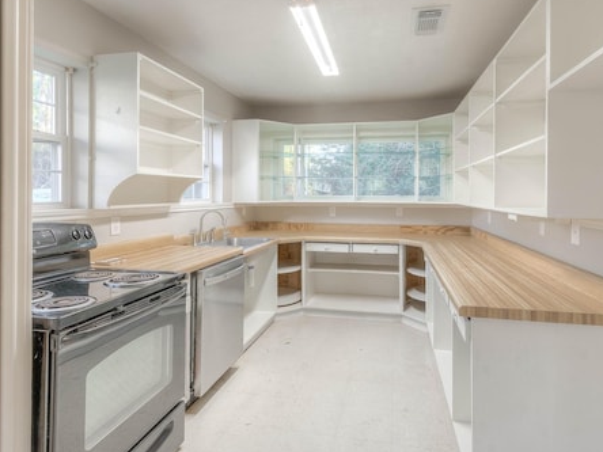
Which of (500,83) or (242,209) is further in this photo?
(242,209)

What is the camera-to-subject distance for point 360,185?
4.30 meters

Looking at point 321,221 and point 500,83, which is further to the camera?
point 321,221

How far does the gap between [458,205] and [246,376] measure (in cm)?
272

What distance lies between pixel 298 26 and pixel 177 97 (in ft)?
4.02

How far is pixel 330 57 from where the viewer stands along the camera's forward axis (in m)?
2.73

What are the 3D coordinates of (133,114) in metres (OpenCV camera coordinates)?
(-1.04, -0.70, 2.24)

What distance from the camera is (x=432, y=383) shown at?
262 cm

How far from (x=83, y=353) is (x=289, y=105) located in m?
3.82

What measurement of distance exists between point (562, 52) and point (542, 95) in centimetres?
75

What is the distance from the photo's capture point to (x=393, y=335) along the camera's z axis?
11.5 feet

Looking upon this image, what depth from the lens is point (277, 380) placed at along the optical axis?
106 inches

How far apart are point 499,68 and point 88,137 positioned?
2.67 m

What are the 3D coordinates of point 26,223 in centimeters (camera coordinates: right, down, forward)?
(-85, -1, 114)

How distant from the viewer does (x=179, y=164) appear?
301 cm

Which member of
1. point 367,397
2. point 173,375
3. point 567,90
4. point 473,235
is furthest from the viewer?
point 473,235

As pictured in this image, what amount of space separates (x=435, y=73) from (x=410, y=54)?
58 cm

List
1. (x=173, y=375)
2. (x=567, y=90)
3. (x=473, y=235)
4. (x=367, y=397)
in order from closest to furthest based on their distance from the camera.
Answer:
(x=567, y=90) < (x=173, y=375) < (x=367, y=397) < (x=473, y=235)

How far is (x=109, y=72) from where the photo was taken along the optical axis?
2.24 meters

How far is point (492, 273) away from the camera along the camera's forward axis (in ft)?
7.15

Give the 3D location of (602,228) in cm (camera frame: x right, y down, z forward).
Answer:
(136, 1, 156)

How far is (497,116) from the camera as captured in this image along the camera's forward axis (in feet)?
7.20
